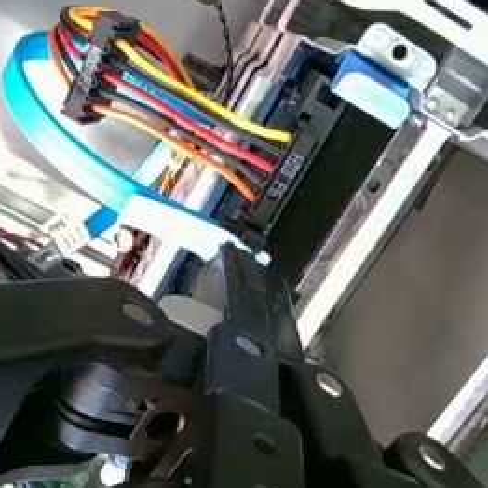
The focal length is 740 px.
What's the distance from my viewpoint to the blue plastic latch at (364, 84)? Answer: 0.153 m
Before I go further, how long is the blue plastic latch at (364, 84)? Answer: 0.018 m
